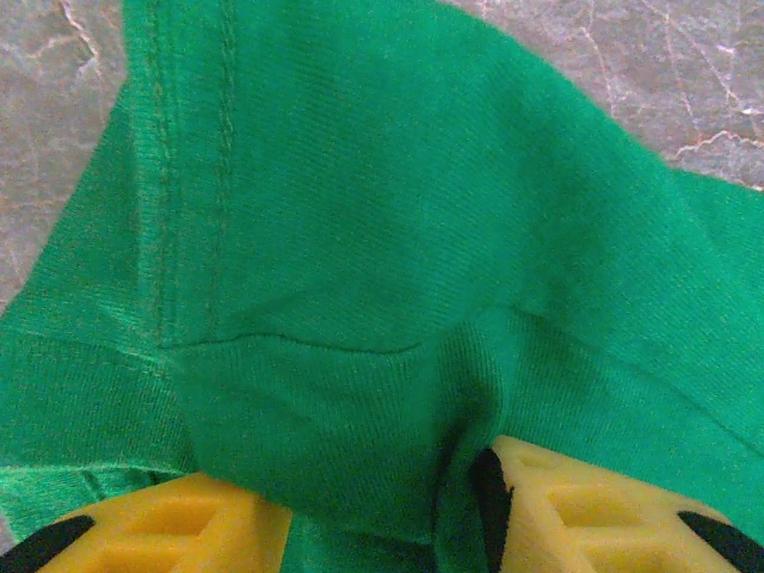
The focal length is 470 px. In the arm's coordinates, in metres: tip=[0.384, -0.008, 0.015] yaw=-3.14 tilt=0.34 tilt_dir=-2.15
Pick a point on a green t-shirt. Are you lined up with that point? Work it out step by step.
Green t-shirt: pixel (356, 247)
Where the gripper would land: (382, 461)
Offset right in the image ≈ -0.005 m
Offset up in the image ≈ 0.043 m
Image right, in the arm's axes = (cos(yaw), sin(yaw)) = (cos(-3.14), sin(-3.14)) = (-1.000, -0.002)
Image up, in the arm's axes = (-sin(yaw), cos(yaw)) = (0.002, -1.000)
Move = offset right × image right + offset up × image up = -0.005 × (-1.000, -0.002) + 0.043 × (0.002, -1.000) = (0.005, -0.043) m
New position = tip + move = (0.384, -0.008) + (0.005, -0.043) = (0.389, -0.051) m
Distance to move = √(0.005² + (-0.043)²) = 0.043 m
Lined up (within 0.02 m)? 0.043 ≥ 0.02, so no
